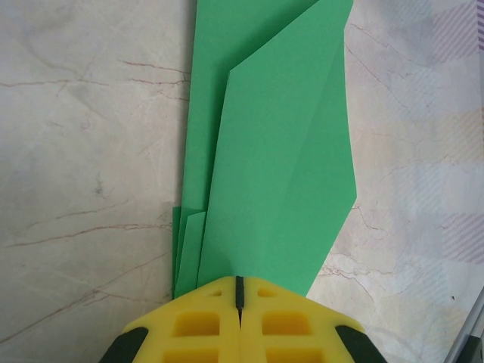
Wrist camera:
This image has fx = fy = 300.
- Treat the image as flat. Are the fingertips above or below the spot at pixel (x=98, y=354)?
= above
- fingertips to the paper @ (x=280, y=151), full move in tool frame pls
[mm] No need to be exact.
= 15 to the right / 35 up / 35 forward
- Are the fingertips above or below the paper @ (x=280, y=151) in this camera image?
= below
